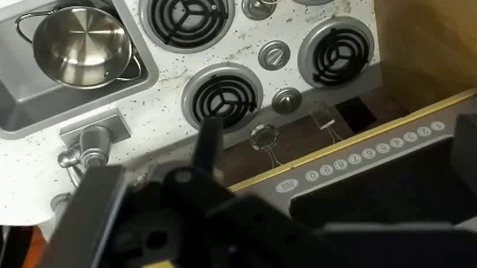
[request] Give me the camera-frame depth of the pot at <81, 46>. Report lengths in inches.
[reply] About 23.5 inches
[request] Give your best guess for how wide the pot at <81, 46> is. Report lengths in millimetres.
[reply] About 127 millimetres
